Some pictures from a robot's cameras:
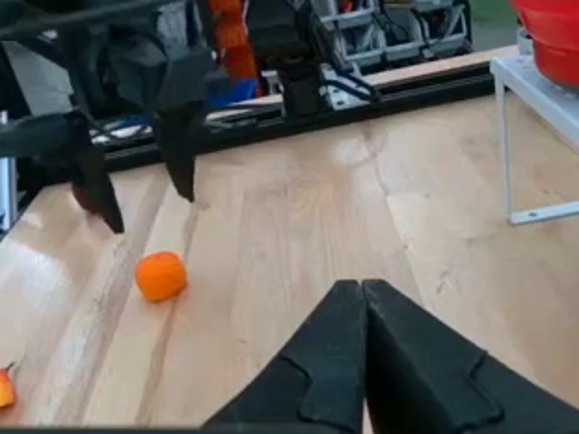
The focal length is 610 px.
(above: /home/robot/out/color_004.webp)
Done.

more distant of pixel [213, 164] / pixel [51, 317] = pixel [213, 164]
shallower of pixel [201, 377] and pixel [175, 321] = pixel [201, 377]
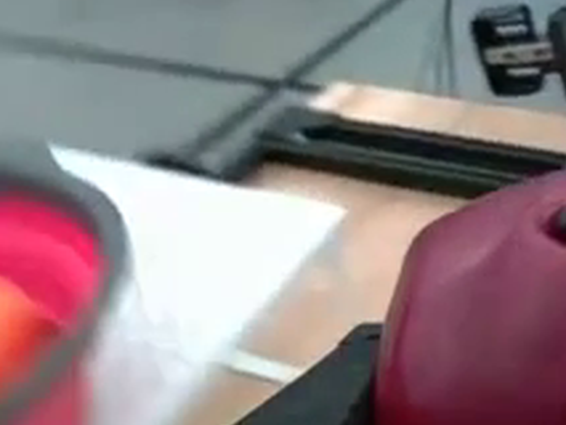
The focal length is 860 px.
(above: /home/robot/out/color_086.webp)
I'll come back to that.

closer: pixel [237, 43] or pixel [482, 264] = pixel [482, 264]
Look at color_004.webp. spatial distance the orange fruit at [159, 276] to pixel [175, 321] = 4.3 cm
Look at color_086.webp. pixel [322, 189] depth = 77.5 cm
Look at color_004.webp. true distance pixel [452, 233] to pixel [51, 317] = 34.2 cm
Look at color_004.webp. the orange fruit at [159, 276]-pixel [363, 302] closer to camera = pixel [363, 302]
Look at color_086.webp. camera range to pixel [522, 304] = 8.0 cm
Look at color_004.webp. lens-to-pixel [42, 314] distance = 51.7 cm
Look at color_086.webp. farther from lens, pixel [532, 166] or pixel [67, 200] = pixel [532, 166]
